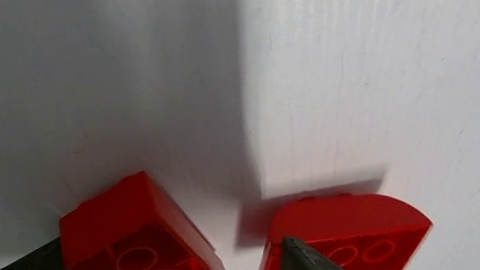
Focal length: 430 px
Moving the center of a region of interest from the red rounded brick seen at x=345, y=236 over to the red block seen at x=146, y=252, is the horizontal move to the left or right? left
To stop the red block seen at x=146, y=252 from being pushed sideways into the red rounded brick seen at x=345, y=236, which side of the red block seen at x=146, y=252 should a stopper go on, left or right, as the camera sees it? right
